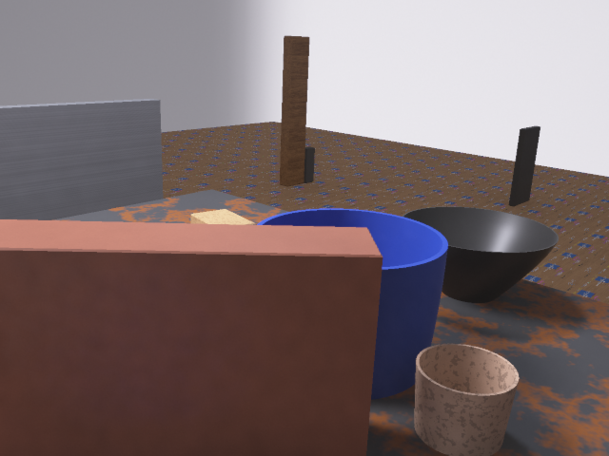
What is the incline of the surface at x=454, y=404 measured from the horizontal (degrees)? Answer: 86
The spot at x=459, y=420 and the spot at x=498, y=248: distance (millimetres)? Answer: 255
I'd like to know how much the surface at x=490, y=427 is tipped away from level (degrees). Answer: 86
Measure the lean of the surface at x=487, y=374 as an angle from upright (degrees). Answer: 4
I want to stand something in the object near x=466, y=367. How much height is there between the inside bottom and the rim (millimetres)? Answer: 31
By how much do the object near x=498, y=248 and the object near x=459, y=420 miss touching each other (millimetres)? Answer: 109
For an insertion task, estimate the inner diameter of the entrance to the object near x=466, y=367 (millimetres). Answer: 47
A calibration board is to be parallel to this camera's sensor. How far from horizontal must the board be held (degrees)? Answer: 73
